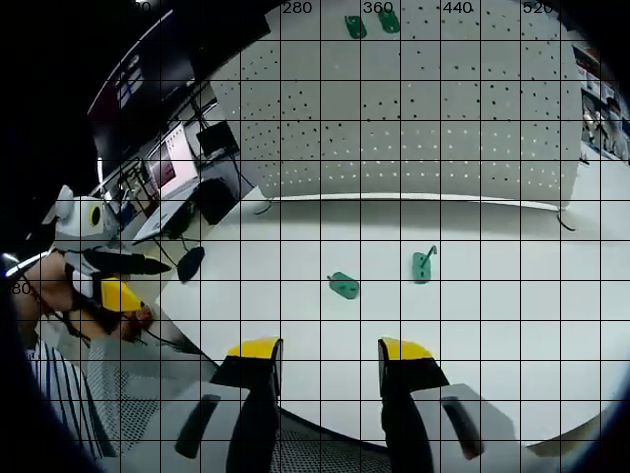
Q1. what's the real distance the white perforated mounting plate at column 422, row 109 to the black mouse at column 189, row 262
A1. 21.3 inches

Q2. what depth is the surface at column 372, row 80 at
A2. 9.3 inches

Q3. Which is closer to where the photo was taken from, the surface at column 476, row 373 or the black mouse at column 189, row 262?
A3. the surface at column 476, row 373

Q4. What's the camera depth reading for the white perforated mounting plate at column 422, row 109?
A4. 9.5 inches

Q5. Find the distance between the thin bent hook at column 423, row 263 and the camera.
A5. 9.2 inches

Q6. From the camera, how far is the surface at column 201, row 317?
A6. 11.5 inches

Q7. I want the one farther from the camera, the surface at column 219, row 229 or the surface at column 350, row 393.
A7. the surface at column 219, row 229

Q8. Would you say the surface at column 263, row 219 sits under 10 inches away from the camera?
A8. no

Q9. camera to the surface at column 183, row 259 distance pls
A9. 16.0 inches

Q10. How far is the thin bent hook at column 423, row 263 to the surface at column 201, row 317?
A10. 13.9 inches

